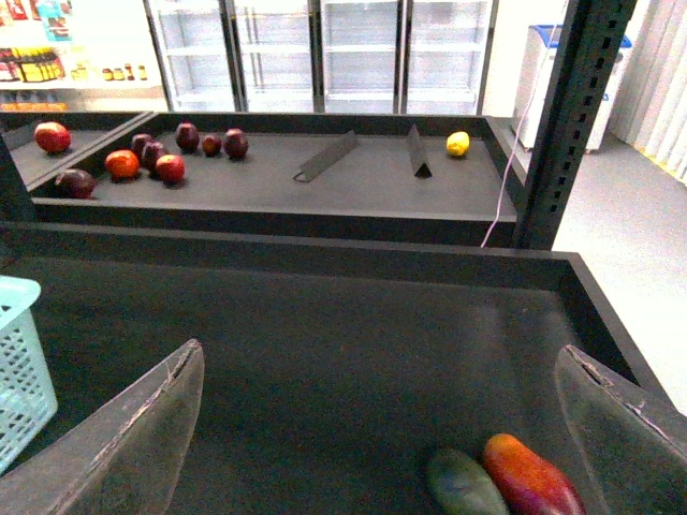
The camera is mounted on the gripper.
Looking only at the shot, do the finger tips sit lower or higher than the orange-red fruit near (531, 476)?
In the shot, the finger tips appear higher than the orange-red fruit near (531, 476).
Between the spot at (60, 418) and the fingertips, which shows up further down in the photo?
In the photo, the spot at (60, 418) appears further down.
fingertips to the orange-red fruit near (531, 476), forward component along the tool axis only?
Around 20.1 cm to go.
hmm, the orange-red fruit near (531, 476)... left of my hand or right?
Should be right.
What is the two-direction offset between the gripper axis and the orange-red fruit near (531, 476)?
It's 19.1 cm right and 35.4 cm down in the gripper's frame.
